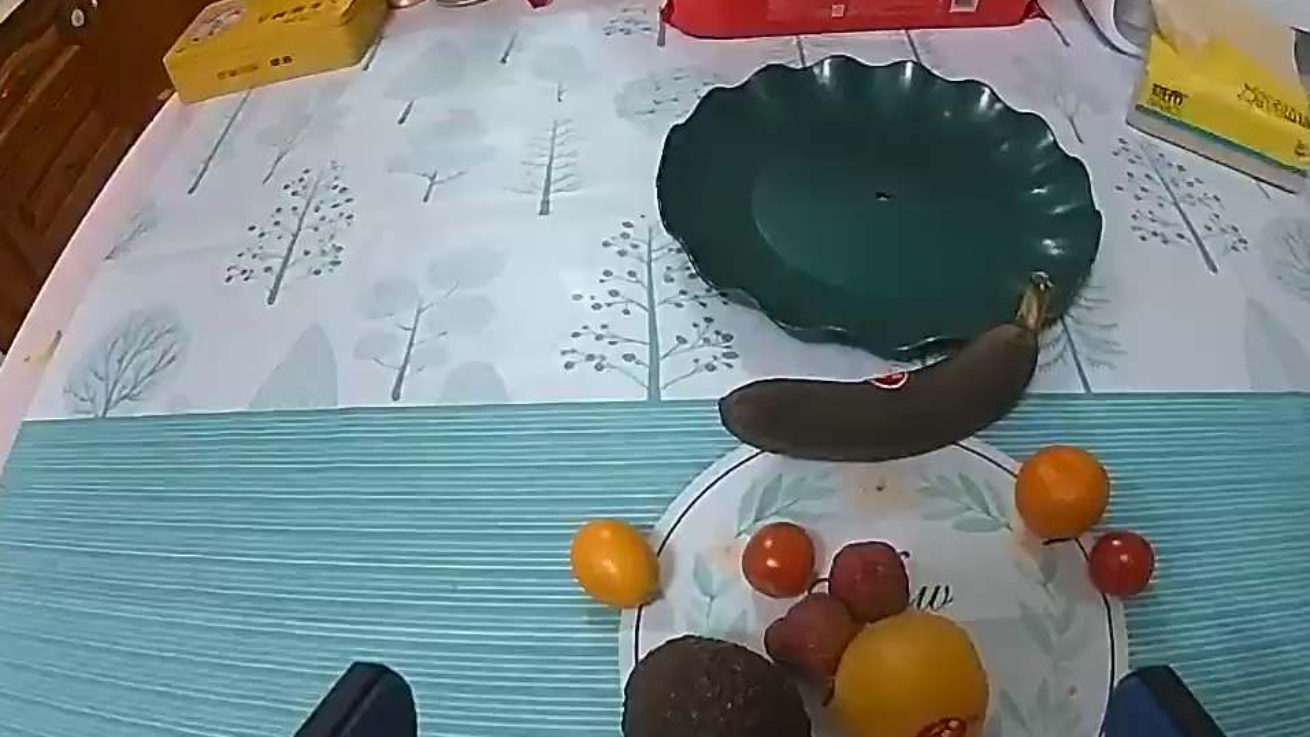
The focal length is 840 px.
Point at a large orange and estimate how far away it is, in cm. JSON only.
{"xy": [910, 691], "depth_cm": 26.0}
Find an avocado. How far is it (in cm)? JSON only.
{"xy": [716, 729], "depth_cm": 24.2}
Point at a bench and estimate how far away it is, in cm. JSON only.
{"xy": [114, 551], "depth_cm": 33.0}
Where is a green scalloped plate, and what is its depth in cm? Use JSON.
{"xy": [880, 208], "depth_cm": 44.5}
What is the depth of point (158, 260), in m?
0.444
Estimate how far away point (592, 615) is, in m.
0.323
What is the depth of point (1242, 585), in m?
0.326
